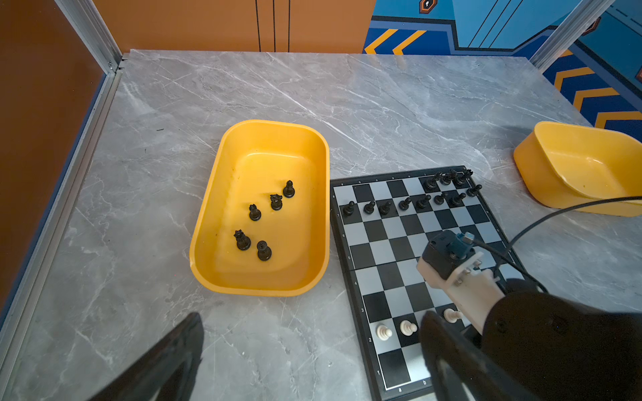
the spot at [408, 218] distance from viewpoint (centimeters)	36.6
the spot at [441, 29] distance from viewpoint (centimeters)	60.6
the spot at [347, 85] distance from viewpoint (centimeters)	53.7
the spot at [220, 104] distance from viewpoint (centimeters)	46.1
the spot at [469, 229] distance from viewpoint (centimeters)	36.9
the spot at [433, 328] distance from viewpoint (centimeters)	8.6
